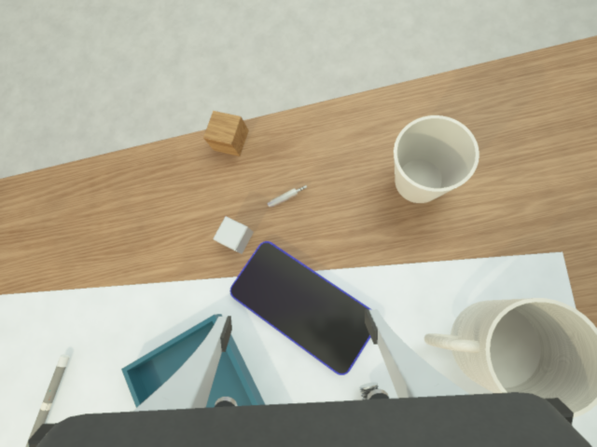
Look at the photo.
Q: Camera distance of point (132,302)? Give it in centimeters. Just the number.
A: 43.0
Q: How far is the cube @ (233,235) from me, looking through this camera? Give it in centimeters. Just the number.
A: 40.3
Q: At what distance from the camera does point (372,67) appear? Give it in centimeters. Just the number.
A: 147.4
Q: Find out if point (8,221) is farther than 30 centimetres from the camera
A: Yes
